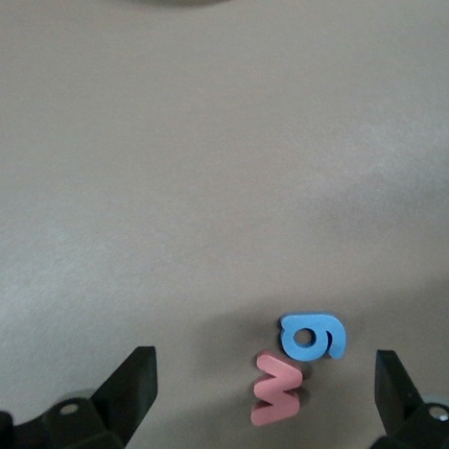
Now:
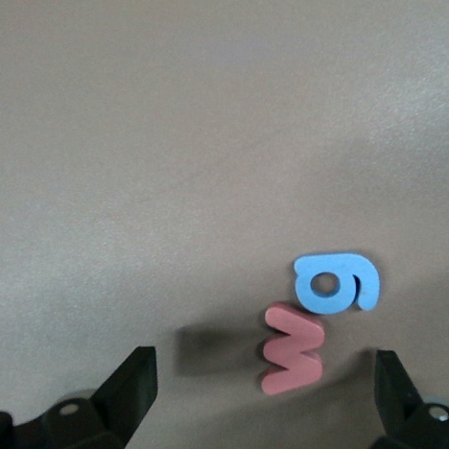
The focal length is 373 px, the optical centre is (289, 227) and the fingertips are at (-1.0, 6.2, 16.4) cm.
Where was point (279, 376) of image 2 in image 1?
[265, 410]
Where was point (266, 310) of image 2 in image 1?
[257, 356]
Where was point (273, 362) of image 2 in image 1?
[261, 398]
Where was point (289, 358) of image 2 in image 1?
[274, 395]
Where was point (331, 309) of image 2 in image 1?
[308, 357]
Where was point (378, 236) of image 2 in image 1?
[346, 298]
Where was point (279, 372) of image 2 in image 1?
[265, 407]
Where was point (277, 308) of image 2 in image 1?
[266, 355]
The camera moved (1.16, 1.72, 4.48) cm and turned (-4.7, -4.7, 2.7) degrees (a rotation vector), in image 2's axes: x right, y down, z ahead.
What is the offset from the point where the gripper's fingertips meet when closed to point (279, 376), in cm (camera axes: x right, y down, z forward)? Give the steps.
Same point in image 1: (265, 410)
Lens distortion: small
With the camera's turn undone = (265, 410) rotated by (4.7, 4.7, -2.7) degrees = (304, 373)
Parallax in x = 304 - 279 = 25 px
Pixels from centre = 304 - 289 = 15 px
Depth = (focal length · move right - pixels from centre · move ahead) / parallax = (373 · 1.16 - 15 · 4.48) / 25 = (432.68 - 67.2) / 25 = 365.48 / 25 = 14.6 cm
Right of the camera = (x - centre x) · depth / focal length = (279 - 289) · 14.6 / 373 = -0.4 cm
Down from the camera = (y - centre y) · depth / focal length = (376 - 227) · 14.6 / 373 = 5.8 cm
From the fingertips = (right, down, depth) - fingertips = (-0.4, 5.8, 14.6) - (-1.0, 6.2, 16.4) = (0.6, -0.4, -1.8) cm
Between the fingers? yes
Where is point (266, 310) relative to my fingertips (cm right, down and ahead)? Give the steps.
Same point in image 1: (257, 356)
Lens distortion: small
With the camera's turn undone = (257, 356) rotated by (4.7, 4.7, -2.7) degrees = (293, 323)
Parallax in x = 293 - 266 = 27 px
Pixels from centre = 293 - 289 = 4 px
Depth = (focal length · move right - pixels from centre · move ahead) / parallax = (373 · 1.16 - 4 · 4.48) / 27 = (432.68 - 17.92) / 27 = 414.76 / 27 = 15.4 cm
Right of the camera = (x - centre x) · depth / focal length = (266 - 289) · 15.4 / 373 = -0.9 cm
Down from the camera = (y - centre y) · depth / focal length = (310 - 227) · 15.4 / 373 = 3.4 cm
From the fingertips = (right, down, depth) - fingertips = (-0.9, 3.4, 15.4) - (-1.0, 6.2, 16.4) = (0.1, -2.8, -1.0) cm
Between the fingers? no
